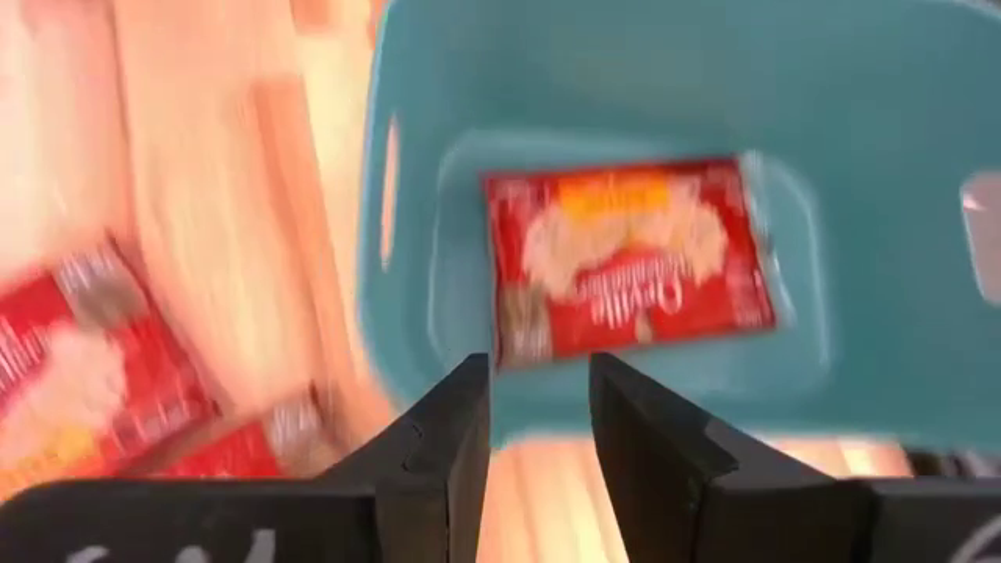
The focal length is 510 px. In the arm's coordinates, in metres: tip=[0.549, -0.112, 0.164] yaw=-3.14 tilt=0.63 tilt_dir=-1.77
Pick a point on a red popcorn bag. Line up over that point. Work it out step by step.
Red popcorn bag: at (102, 391)
Spot straight below the gripper: (473, 397)
Offset right in the image ≈ -0.171 m
Offset up in the image ≈ -0.001 m
Image right, in the arm's axes = (cos(yaw), sin(yaw)) = (cos(-3.14), sin(-3.14)) = (-1.000, -0.002)
Image up, in the arm's axes = (-sin(yaw), cos(yaw)) = (0.002, -1.000)
Move = offset right × image right + offset up × image up = -0.171 × (-1.000, -0.002) + (-0.001) × (0.002, -1.000) = (0.171, 0.001) m
Goal = tip + move = (0.549, -0.112) + (0.171, 0.001) = (0.720, -0.111) m
Distance to move = √(0.171² + 0.001²) = 0.171 m
Already lined up (within 0.02 m)? 0.171 ≥ 0.02, so no
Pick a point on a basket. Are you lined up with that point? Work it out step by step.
Basket: at (850, 86)
Spot straight below the gripper: (473, 397)
Offset right in the image ≈ 0.181 m
Offset up in the image ≈ 0.153 m
Image right, in the arm's axes = (cos(yaw), sin(yaw)) = (cos(-3.14), sin(-3.14)) = (-1.000, -0.002)
Image up, in the arm's axes = (-sin(yaw), cos(yaw)) = (0.002, -1.000)
Move = offset right × image right + offset up × image up = 0.181 × (-1.000, -0.002) + 0.153 × (0.002, -1.000) = (-0.181, -0.153) m
Goal = tip + move = (0.549, -0.112) + (-0.181, -0.153) = (0.368, -0.265) m
Distance to move = √((-0.181)² + (-0.153)²) = 0.237 m
Lined up (within 0.02 m)? 0.237 ≥ 0.02, so no
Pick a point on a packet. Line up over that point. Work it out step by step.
Packet: at (627, 260)
Spot straight below the gripper: (473, 397)
Offset right in the image ≈ 0.080 m
Offset up in the image ≈ 0.073 m
Image right, in the arm's axes = (cos(yaw), sin(yaw)) = (cos(-3.14), sin(-3.14)) = (-1.000, -0.002)
Image up, in the arm's axes = (-sin(yaw), cos(yaw)) = (0.002, -1.000)
Move = offset right × image right + offset up × image up = 0.080 × (-1.000, -0.002) + 0.073 × (0.002, -1.000) = (-0.080, -0.073) m
Goal = tip + move = (0.549, -0.112) + (-0.080, -0.073) = (0.469, -0.185) m
Distance to move = √((-0.080)² + (-0.073)²) = 0.108 m
Already lined up (within 0.02 m)? 0.108 ≥ 0.02, so no
